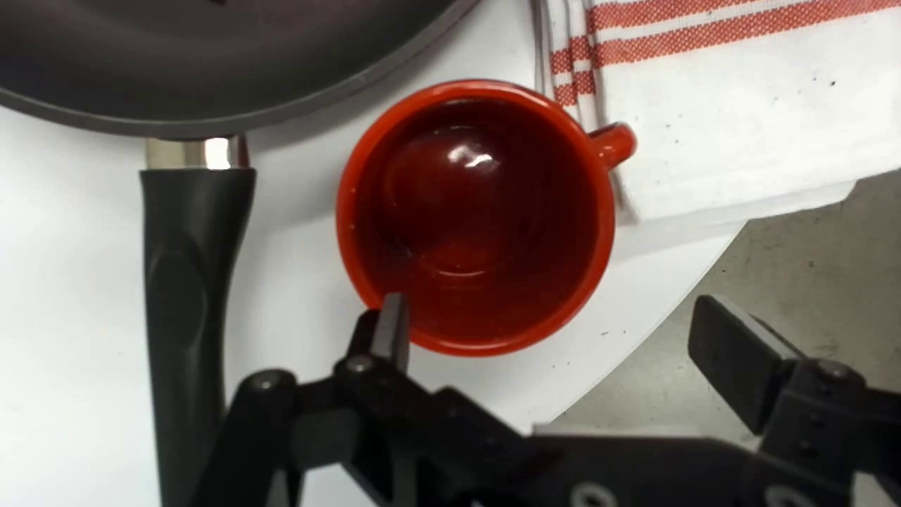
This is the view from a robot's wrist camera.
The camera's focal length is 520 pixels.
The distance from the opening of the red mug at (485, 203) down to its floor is 2.9 in.
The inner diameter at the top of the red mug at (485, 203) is 3.3 in.
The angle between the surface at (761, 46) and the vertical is 86°.
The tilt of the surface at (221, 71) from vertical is 48°.
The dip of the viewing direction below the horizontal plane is 79°.
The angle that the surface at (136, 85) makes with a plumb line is 28°.
